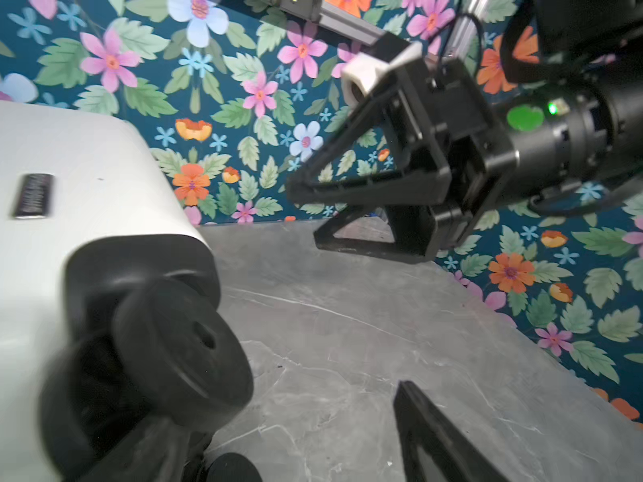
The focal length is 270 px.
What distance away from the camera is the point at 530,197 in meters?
0.170

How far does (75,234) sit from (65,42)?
38.6cm

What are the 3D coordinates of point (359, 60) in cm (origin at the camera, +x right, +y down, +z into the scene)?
(2.6, -12.2, 19.9)

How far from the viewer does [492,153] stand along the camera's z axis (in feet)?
0.447

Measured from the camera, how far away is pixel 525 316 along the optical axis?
2.068ft

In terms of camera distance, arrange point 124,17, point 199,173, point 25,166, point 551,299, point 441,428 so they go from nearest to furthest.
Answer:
1. point 441,428
2. point 25,166
3. point 124,17
4. point 199,173
5. point 551,299

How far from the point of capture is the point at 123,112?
1.345 feet

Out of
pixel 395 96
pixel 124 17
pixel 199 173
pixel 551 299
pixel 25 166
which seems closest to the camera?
pixel 395 96

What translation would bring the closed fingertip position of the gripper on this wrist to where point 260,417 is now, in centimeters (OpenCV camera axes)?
(-6.1, 13.6, 20.5)

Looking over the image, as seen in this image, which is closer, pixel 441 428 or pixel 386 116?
pixel 441 428

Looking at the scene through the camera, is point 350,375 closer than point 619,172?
No

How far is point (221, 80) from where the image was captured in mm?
466

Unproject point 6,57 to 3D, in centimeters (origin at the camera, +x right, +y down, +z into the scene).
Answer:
(-40.7, -22.3, 31.4)

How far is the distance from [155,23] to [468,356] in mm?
710

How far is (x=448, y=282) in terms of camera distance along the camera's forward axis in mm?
691

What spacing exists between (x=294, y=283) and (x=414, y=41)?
57.2 centimetres

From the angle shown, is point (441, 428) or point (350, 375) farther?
point (350, 375)

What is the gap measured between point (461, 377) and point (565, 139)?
1.321ft

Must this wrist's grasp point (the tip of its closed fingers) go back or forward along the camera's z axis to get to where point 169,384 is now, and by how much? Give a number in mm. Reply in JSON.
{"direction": "back", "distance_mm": 18}

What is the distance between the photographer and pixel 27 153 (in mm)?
185

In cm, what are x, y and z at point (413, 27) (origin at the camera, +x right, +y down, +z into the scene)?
(19.6, -43.4, 60.7)

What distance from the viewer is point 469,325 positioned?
0.568 metres

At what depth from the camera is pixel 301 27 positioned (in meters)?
0.494

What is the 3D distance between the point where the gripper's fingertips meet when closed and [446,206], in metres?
0.127

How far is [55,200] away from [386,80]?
0.206 metres

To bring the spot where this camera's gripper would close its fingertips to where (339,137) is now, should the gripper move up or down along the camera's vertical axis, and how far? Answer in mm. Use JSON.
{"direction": "up", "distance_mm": 107}

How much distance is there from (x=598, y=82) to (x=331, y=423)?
350mm
